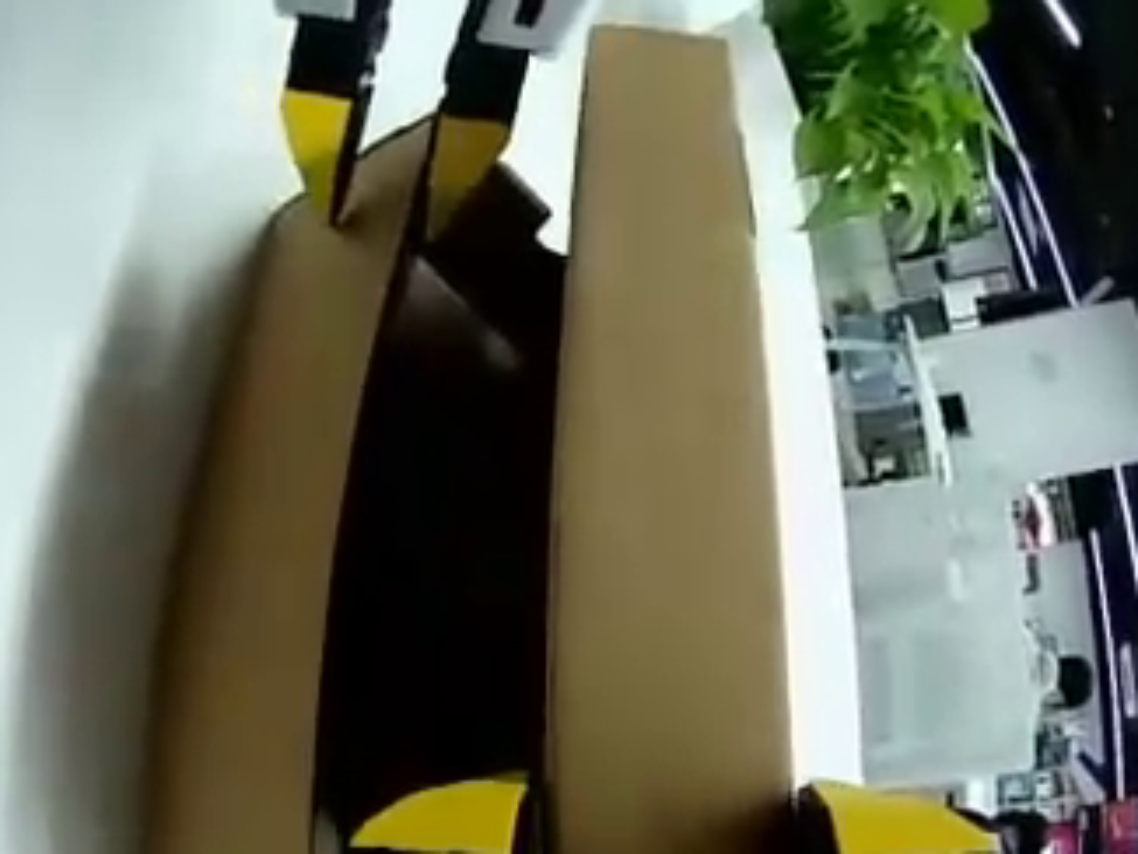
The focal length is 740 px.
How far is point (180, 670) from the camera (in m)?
0.176
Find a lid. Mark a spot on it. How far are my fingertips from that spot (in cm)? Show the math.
Where the fingertips would meet: at (704, 756), depth ≈ 12.8 cm
Lid: at (660, 477), depth ≈ 13.0 cm
Ahead = object depth − fingertip depth = 13.0 − 12.8 = 0.2 cm
Right of the fingertips ≈ -0.8 cm
Down from the fingertips ≈ -5.1 cm
Straight-line distance = √(ahead² + right² + down²) = √(0.2² + (-0.8)² + (-5.1)²) = 5.2 cm
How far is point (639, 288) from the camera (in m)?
0.148
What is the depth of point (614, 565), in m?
0.123
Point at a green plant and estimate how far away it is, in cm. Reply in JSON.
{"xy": [887, 54], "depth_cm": 55.9}
